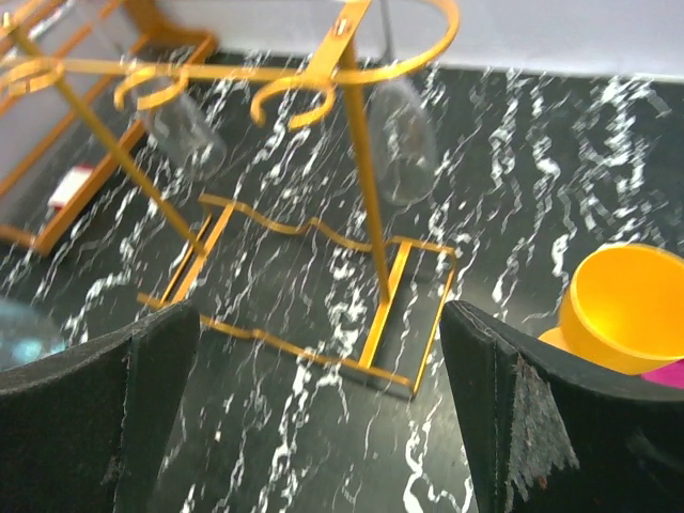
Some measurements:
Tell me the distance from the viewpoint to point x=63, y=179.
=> About 68.3 centimetres.
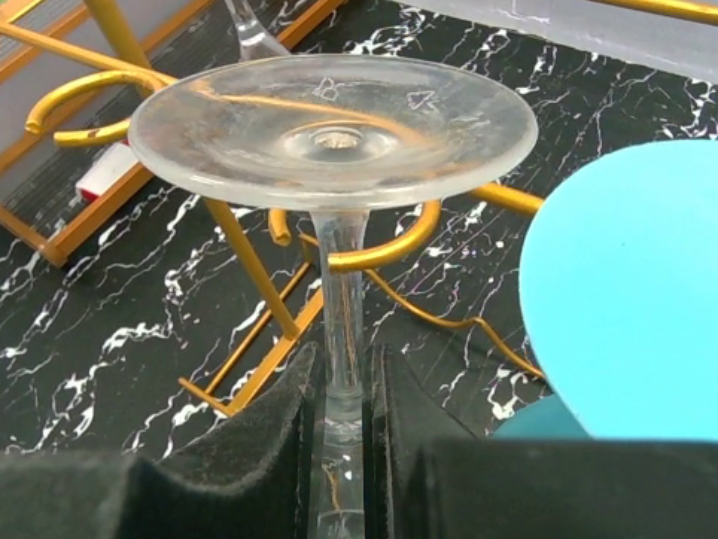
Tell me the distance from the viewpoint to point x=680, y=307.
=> About 8.7 centimetres.
